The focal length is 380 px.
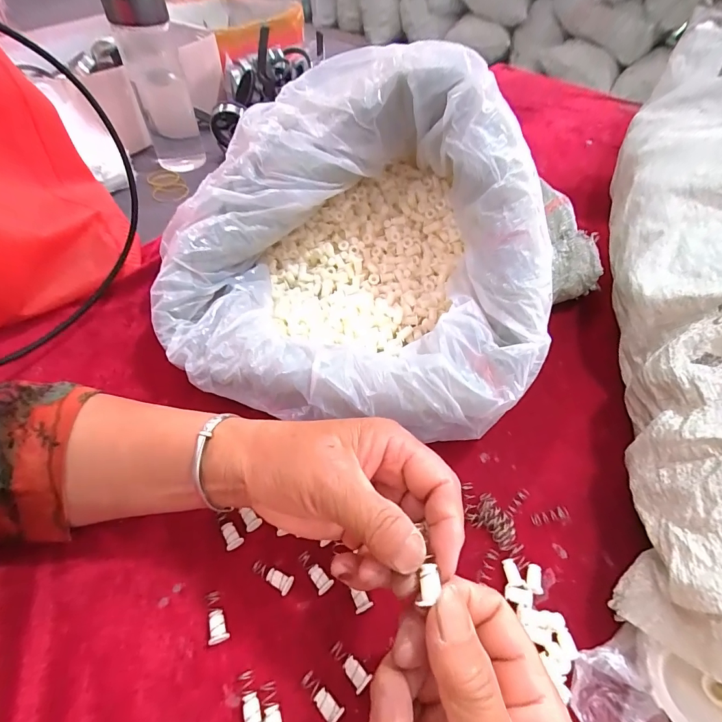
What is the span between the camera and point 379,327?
14.32 inches

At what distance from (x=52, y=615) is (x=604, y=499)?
1.243ft

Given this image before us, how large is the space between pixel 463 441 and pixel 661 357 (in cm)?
16.0

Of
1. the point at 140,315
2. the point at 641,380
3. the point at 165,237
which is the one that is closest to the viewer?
the point at 641,380

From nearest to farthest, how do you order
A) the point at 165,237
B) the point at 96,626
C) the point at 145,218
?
the point at 96,626 < the point at 165,237 < the point at 145,218

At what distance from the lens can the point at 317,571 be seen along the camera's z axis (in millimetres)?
246

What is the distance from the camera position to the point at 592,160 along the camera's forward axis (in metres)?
0.634

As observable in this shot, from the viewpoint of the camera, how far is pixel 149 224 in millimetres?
509

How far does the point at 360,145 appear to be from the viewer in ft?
1.201

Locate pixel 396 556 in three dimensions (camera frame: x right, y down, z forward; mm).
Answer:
(15, 84, 163)

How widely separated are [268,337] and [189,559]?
0.162 metres

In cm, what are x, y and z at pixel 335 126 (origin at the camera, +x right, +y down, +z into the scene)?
(-2.3, -21.1, 34.3)

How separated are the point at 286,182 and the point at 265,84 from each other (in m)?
0.426

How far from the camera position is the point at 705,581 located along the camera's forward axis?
19.7 cm

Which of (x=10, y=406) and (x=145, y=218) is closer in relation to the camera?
(x=10, y=406)

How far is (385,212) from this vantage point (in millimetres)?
414

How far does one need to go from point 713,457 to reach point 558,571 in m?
0.120

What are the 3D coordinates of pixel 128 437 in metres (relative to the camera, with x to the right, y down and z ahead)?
(-0.128, 0.042, 0.209)

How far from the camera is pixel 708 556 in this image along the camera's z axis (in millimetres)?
204

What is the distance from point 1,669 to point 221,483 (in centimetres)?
16.1

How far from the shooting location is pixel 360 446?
0.623 feet

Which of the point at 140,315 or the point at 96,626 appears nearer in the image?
the point at 96,626

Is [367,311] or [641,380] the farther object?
[367,311]
